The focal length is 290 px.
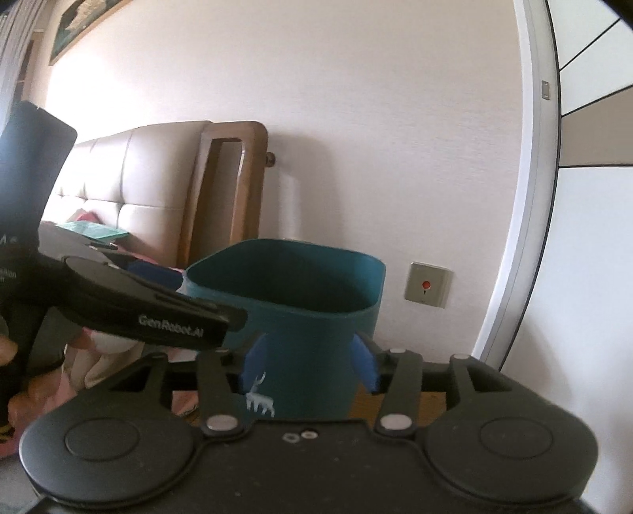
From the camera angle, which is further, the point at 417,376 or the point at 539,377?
the point at 539,377

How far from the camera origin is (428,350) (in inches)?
25.94

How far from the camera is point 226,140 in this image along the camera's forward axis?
0.630 m

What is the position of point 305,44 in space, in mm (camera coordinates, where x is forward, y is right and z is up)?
(588, -9, 552)

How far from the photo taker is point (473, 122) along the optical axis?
1.686 ft

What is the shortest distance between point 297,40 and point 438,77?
36.1 cm

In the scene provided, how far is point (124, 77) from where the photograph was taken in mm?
786

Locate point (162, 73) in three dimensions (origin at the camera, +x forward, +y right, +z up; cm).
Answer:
(73.0, -48.0, 63.0)

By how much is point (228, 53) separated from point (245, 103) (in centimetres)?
18.5

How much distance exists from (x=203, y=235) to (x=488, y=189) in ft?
2.210

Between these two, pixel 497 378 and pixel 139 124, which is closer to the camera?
pixel 497 378

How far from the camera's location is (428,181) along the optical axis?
1.909ft

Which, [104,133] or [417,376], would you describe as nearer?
[417,376]

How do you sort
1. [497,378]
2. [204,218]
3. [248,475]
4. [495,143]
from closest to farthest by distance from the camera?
1. [248,475]
2. [497,378]
3. [495,143]
4. [204,218]

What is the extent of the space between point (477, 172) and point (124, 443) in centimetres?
67.2

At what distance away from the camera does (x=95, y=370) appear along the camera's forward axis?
41.5cm

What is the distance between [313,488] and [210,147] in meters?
0.706

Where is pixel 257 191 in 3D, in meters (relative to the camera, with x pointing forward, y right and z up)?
(0.645, -0.115, 0.166)

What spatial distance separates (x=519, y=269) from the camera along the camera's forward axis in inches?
16.52

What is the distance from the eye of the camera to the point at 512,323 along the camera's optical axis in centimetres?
44.9

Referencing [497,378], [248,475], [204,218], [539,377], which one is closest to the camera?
[248,475]

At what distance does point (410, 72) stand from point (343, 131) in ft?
0.707

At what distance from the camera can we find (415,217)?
608mm
